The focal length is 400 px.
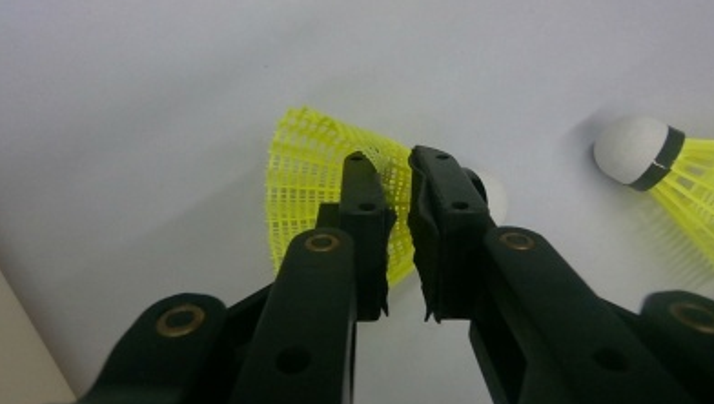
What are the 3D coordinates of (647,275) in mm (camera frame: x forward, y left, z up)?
(163, -123, -31)

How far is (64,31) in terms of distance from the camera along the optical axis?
147mm

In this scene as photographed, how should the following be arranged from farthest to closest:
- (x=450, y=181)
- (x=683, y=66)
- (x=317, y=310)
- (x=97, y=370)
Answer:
(x=683, y=66), (x=97, y=370), (x=450, y=181), (x=317, y=310)

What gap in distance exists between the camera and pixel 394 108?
15.8 centimetres

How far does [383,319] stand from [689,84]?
17.6 cm

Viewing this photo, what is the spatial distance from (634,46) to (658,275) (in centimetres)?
10.3

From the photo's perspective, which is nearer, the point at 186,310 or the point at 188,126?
the point at 186,310

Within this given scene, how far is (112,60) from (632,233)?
219 mm

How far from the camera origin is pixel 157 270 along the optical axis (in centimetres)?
14.1

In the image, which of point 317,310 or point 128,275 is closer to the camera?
point 317,310

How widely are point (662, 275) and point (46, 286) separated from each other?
0.775 feet

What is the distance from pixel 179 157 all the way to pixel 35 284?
2.47 inches

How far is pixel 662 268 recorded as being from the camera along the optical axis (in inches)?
6.45

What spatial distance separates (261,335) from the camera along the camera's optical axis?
5.7 centimetres

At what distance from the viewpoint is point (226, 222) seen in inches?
5.73

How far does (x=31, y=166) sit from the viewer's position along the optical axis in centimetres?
14.0

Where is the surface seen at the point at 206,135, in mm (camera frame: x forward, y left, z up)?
(148, 56, 25)

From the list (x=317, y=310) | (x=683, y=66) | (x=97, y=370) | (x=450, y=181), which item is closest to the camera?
(x=317, y=310)

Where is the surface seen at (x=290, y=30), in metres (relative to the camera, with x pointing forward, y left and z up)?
(0.157, 0.026, 0.069)

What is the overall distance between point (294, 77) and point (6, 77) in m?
0.10

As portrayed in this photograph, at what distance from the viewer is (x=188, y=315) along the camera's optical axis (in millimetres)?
63

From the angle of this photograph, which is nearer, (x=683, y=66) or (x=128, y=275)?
(x=128, y=275)

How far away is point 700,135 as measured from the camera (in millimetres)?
173
